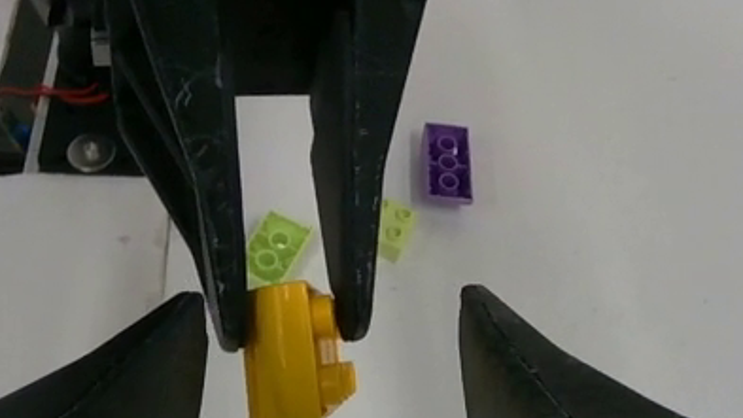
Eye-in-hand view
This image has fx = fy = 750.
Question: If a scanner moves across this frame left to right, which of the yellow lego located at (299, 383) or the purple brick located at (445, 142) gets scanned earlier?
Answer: the yellow lego

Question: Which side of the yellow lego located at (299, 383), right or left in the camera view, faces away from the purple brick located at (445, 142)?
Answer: left

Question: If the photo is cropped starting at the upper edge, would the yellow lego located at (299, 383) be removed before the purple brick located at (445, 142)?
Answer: no

